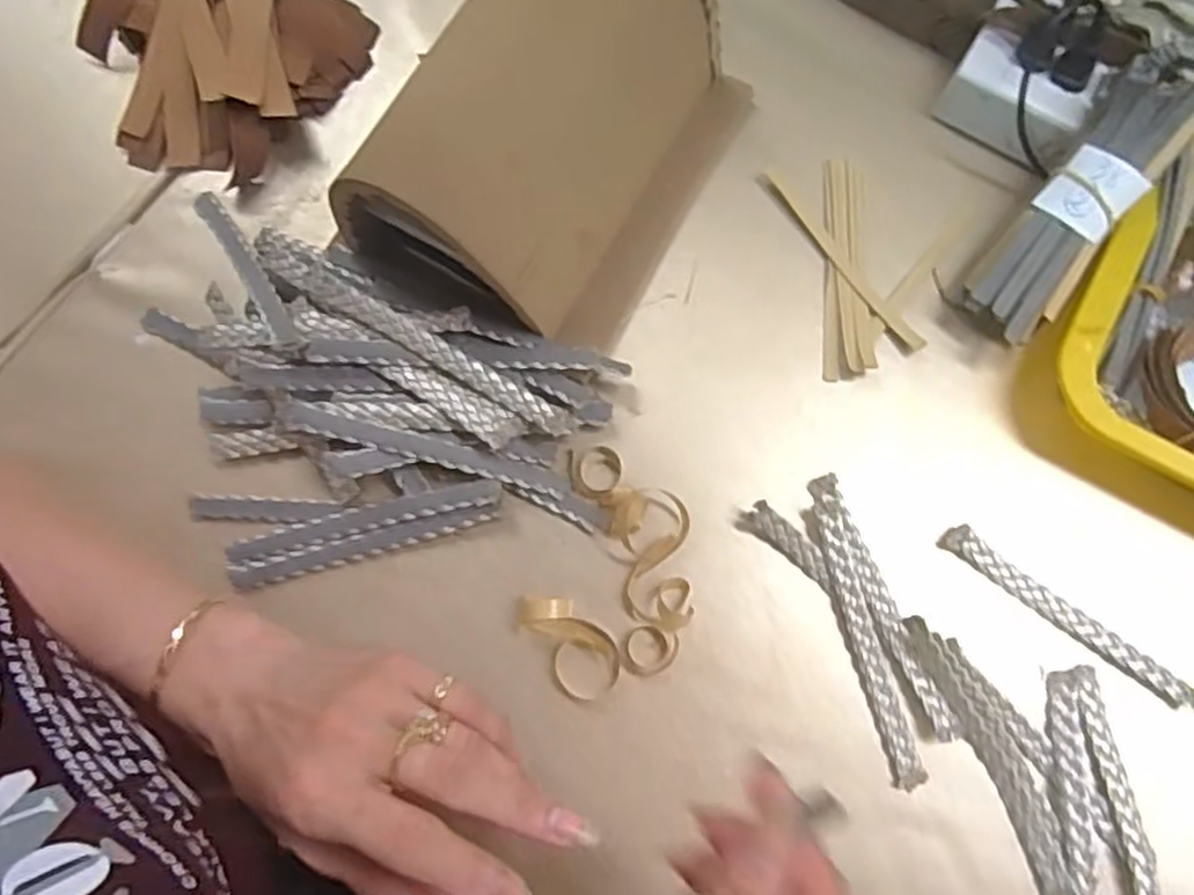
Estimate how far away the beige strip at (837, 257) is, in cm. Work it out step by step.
Edge pixels: (764, 180), (918, 353)
Physical span: about 13.0 cm
Span in pixels = sqrt((918 - 764)^2 + (353 - 180)^2) = 232 px
Focal length: about 790 px
Depth = focal length * physical span / span in pixels = 790 * 13.0 / 232 = 44.3 cm
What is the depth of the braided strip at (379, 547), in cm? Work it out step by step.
Edge pixels: (227, 576), (499, 514)
Physical span: about 13.8 cm
Span in pixels = sqrt((499 - 227)^2 + (576 - 514)^2) = 279 px
Depth = focal length * physical span / span in pixels = 790 * 13.8 / 279 = 39.1 cm
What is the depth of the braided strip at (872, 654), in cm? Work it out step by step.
Edge pixels: (817, 481), (911, 793)
Physical span: about 16.0 cm
Span in pixels = sqrt((911 - 817)^2 + (793 - 481)^2) = 326 px
Depth = focal length * physical span / span in pixels = 790 * 16.0 / 326 = 38.8 cm
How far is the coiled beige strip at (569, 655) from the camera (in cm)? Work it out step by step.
Edge pixels: (536, 596), (600, 700)
Physical span: about 5.8 cm
Span in pixels = sqrt((600 - 536)^2 + (700 - 596)^2) = 122 px
Depth = focal length * physical span / span in pixels = 790 * 5.8 / 122 = 37.6 cm
